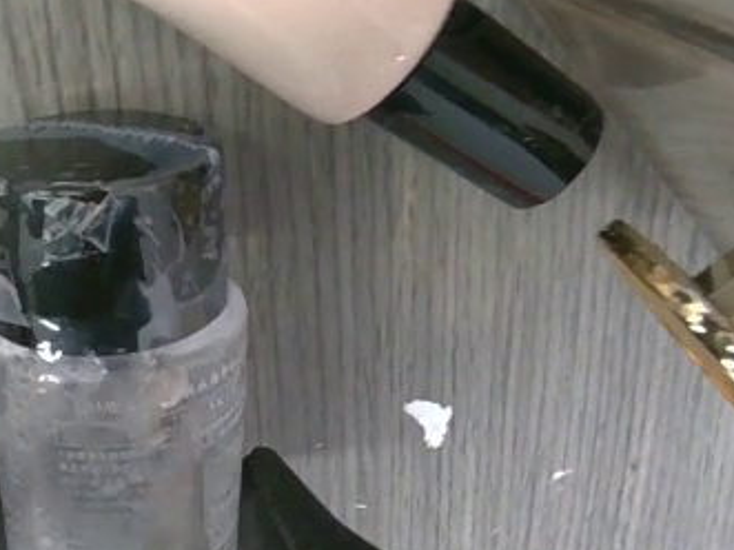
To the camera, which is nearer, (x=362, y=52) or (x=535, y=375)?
(x=362, y=52)

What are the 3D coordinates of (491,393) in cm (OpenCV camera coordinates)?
(1.9, 1.9, 16.1)

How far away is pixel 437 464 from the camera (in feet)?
0.542

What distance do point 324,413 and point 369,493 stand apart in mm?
19

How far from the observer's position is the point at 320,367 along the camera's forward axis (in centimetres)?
15.1

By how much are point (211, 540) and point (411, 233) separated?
0.052 m

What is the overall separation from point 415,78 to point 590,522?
0.100 metres

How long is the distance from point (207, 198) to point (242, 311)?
0.69 inches

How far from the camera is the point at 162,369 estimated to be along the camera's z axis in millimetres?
110

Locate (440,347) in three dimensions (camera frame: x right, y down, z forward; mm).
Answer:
(11, 11, 155)

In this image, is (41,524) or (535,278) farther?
(535,278)

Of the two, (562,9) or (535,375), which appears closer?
(562,9)

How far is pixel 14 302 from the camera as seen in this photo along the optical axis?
103 millimetres

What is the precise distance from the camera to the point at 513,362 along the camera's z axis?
0.159 m

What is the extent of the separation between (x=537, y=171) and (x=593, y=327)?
0.148 feet

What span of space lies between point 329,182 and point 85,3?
0.041 m

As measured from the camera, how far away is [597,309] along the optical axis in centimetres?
15.9

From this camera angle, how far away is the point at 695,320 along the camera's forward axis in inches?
3.95

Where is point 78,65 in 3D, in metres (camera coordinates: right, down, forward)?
(-0.037, -0.027, 0.121)

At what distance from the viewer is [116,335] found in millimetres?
106

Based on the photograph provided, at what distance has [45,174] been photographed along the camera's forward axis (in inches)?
3.92
